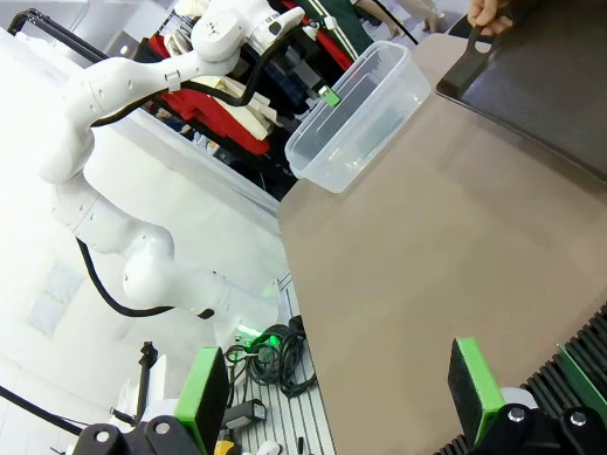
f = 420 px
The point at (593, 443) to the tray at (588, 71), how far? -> 0.51 m
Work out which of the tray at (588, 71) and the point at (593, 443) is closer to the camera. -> the point at (593, 443)
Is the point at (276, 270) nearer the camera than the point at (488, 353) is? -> no
